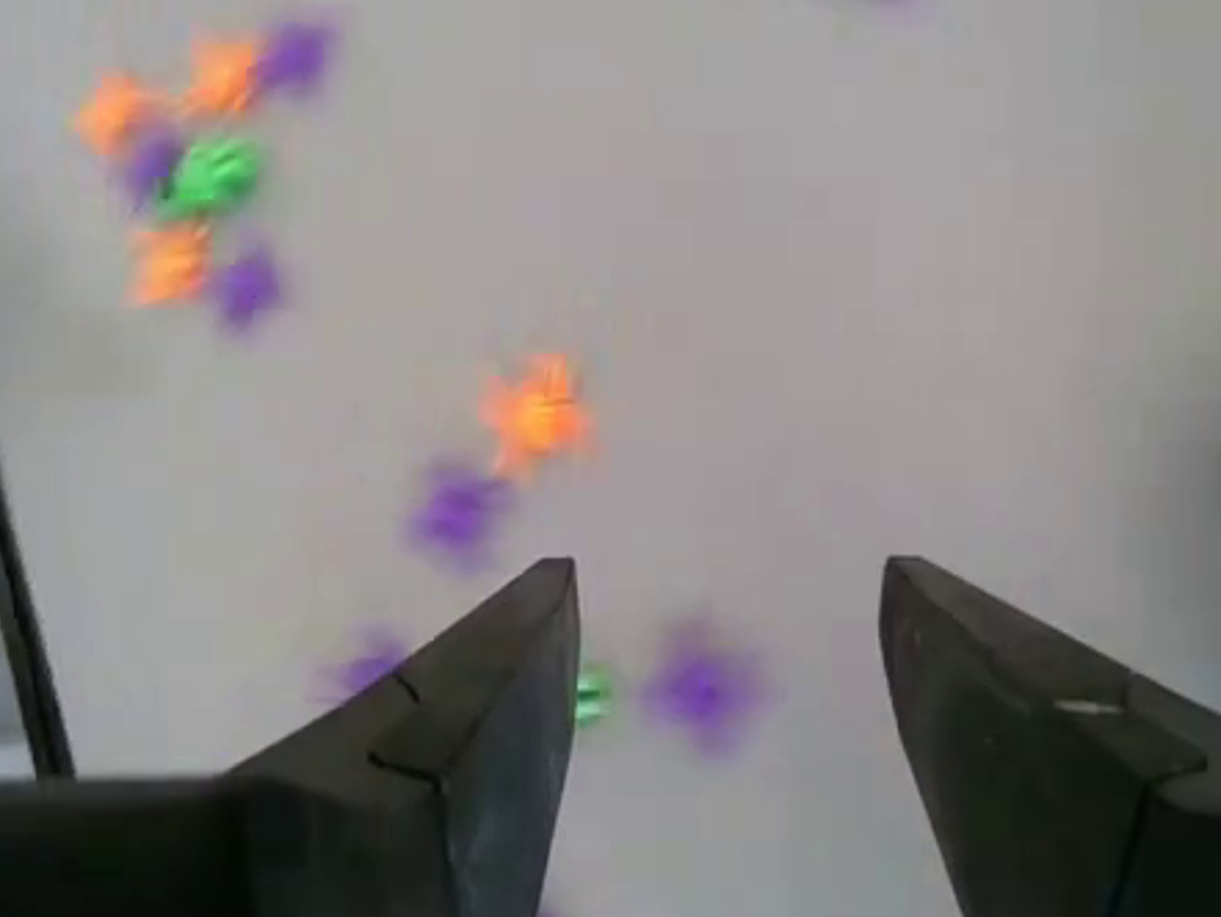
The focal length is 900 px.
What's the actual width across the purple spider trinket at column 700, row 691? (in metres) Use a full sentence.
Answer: To grasp the purple spider trinket at column 700, row 691, the gripper must open about 0.025m.
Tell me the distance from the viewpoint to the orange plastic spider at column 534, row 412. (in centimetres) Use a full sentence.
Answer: The orange plastic spider at column 534, row 412 has a depth from the camera of 24.9cm.
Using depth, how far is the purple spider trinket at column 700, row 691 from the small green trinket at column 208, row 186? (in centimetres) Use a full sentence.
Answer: The 3D distance between the purple spider trinket at column 700, row 691 and the small green trinket at column 208, row 186 comes to 22.0cm.
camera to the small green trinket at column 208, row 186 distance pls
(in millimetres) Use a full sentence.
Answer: The camera is separated from the small green trinket at column 208, row 186 by 286mm.
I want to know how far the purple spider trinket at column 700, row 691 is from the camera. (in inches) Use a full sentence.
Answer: In this image, the depth of the purple spider trinket at column 700, row 691 is roughly 8.9in.
